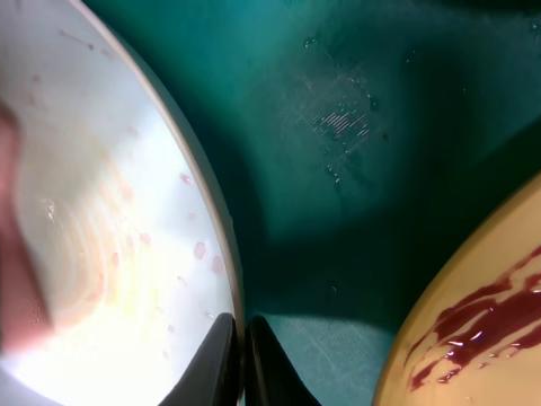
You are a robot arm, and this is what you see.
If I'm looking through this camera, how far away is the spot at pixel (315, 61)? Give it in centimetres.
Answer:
8.0 centimetres
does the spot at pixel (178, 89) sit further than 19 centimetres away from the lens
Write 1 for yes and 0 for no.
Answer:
0
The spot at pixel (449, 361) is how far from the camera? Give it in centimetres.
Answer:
9.0 centimetres
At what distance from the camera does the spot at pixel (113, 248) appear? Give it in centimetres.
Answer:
10.7 centimetres
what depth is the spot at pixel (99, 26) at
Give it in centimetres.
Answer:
8.6 centimetres
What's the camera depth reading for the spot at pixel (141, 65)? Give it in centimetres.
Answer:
8.7 centimetres
